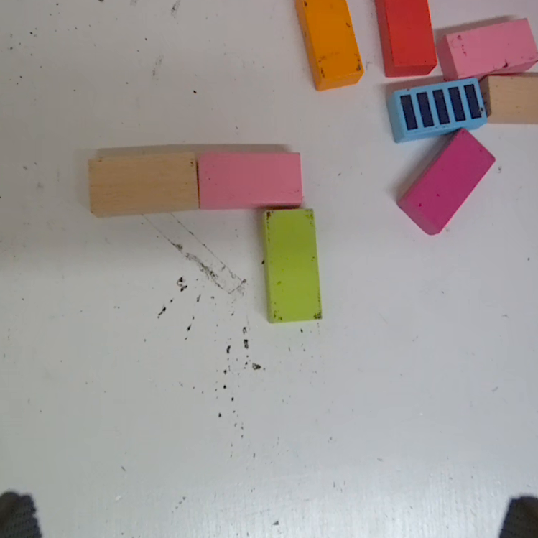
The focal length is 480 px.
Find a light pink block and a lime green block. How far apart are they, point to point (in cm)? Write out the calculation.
Light pink block: pixel (249, 181), depth ≈ 27.4 cm
Lime green block: pixel (291, 265), depth ≈ 27.0 cm
Offset across the image ≈ 5.0 cm
Depth offset = 27.4 - 27.0 = 0.4 cm
Total distance = sqrt(offset across the image^2 + depth offset^2) = sqrt(5.0^2 + 0.4^2) = 5.0 cm
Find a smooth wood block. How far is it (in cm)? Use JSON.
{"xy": [143, 183], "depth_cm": 26.6}
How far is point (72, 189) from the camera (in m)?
0.274
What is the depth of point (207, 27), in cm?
29.7
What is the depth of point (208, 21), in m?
0.298
